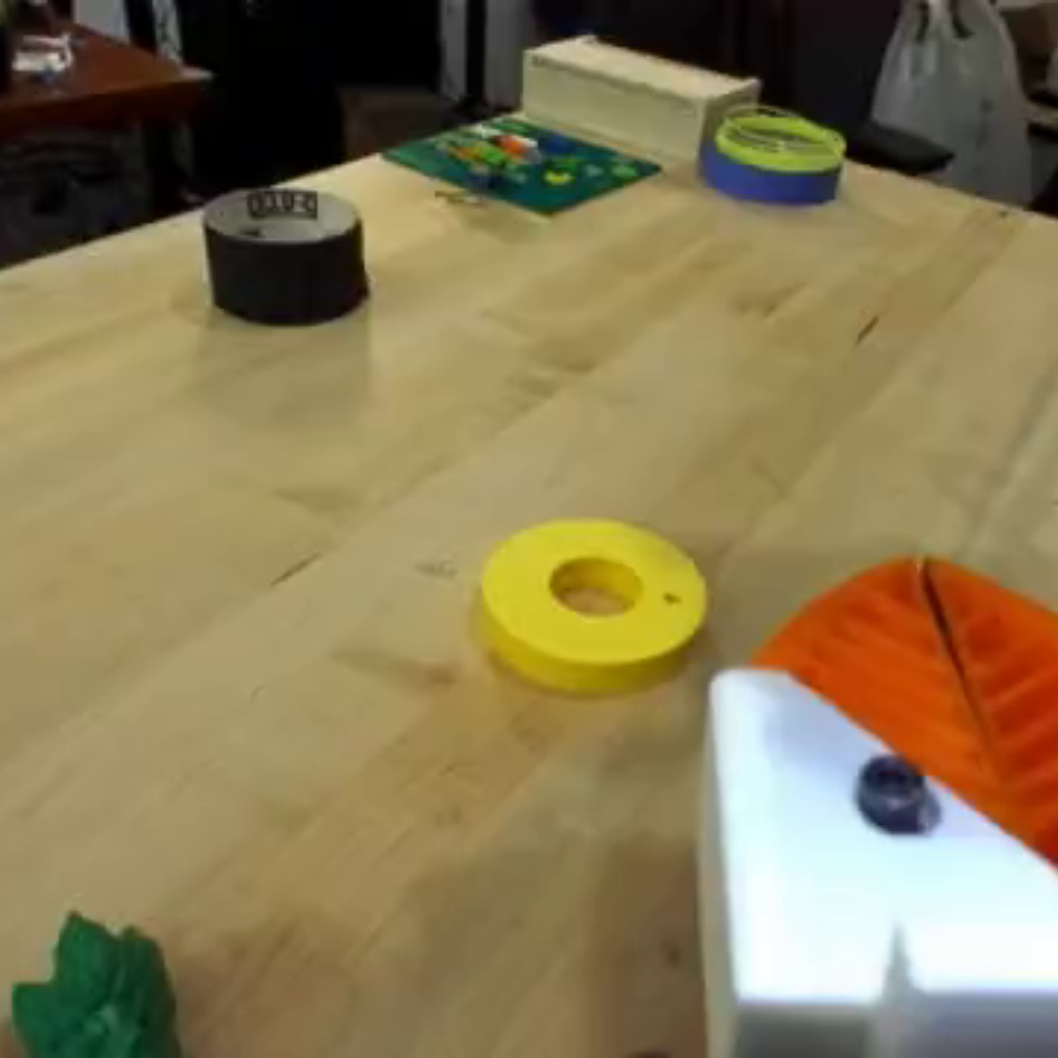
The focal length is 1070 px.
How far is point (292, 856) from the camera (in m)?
0.33
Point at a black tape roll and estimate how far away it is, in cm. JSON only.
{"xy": [280, 254], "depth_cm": 57.4}
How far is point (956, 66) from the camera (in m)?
1.58
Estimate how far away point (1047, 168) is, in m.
1.85
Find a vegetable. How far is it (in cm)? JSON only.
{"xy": [98, 985], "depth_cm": 26.1}
